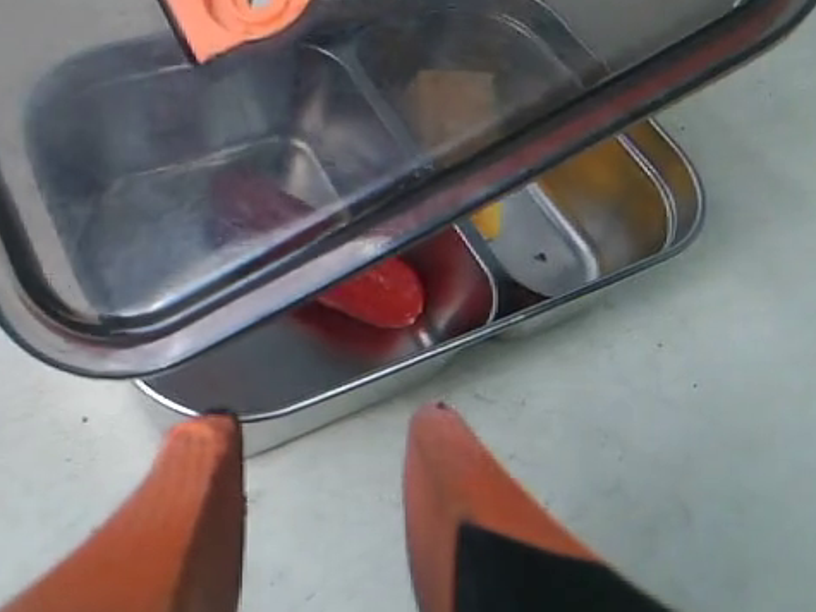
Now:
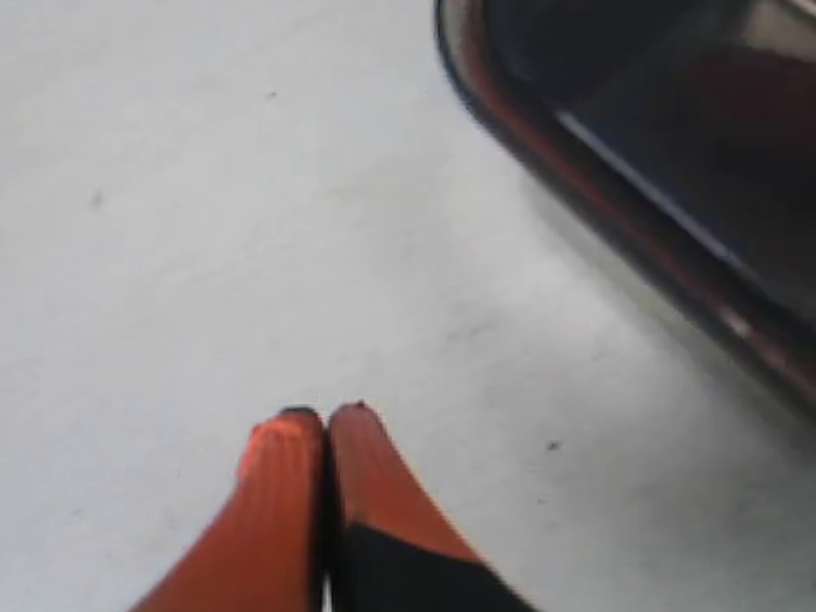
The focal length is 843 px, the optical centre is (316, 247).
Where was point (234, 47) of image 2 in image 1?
out of view
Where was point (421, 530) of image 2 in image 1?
on the gripper
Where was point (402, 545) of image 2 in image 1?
on the gripper
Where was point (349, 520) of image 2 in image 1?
on the gripper
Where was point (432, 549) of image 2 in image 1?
on the gripper
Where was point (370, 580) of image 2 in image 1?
on the gripper
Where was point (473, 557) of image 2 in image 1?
on the gripper
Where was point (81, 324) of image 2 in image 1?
out of view
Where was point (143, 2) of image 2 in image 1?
out of view
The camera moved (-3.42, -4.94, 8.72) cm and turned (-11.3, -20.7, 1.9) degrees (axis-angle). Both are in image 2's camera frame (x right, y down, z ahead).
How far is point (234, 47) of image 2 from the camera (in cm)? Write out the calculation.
In image 1: out of view, so can't triangulate
Depth by eye ≈ 27.8 cm
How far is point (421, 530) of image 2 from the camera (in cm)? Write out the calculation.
In image 1: it moves with the camera, so can't triangulate
Depth by eye ≈ 8.4 cm
